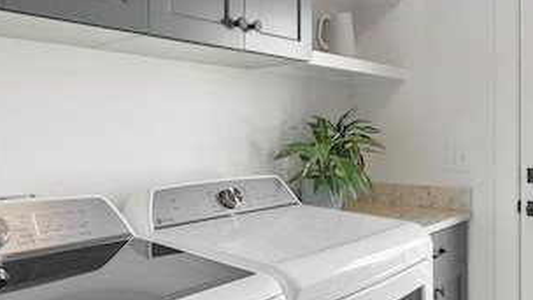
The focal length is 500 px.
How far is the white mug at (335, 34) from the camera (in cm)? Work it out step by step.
Opposite edges: (340, 11), (340, 55)
Actual span ≈ 19.8 cm
Apparent span = 55 - 11 = 44 px
Distance = focal length · actual span / apparent span = 500 · 19.8 / 44 = 225.0 cm
